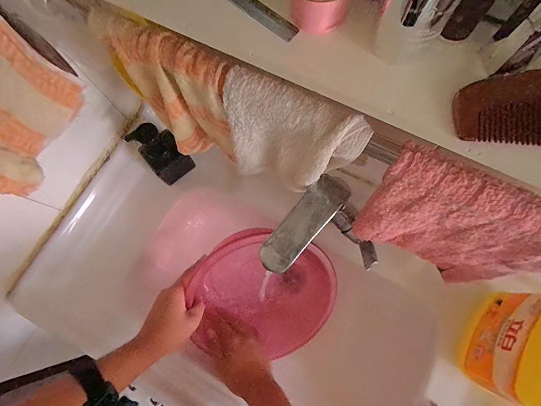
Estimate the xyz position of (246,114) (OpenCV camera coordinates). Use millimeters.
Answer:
(-23, -85, 293)

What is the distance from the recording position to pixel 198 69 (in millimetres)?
282

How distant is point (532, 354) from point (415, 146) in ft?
0.993

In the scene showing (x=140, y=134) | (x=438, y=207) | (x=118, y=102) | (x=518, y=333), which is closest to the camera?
(x=438, y=207)

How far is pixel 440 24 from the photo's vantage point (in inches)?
6.83

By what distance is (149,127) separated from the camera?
18.81 inches

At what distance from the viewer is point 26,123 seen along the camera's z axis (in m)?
0.333

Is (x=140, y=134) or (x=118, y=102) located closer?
(x=140, y=134)

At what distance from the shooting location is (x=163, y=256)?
580mm

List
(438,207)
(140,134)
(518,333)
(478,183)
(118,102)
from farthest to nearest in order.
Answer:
(118,102) → (140,134) → (518,333) → (438,207) → (478,183)

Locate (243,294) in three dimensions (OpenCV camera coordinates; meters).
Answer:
(-0.052, 0.176, 0.590)

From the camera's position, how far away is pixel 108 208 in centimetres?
56.4

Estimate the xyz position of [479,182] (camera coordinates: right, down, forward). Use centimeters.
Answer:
(16.5, -1.6, 24.2)

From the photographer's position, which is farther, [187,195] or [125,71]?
[187,195]

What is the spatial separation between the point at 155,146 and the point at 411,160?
1.293 feet

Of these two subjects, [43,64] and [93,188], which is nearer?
[43,64]

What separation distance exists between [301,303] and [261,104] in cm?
45.0

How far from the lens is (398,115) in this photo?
19.2 cm

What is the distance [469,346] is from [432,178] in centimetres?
35.1

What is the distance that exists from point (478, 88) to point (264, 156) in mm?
217

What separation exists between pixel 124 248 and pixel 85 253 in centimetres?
6.3

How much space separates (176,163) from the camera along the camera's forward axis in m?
0.543

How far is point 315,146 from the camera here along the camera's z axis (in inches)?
10.86
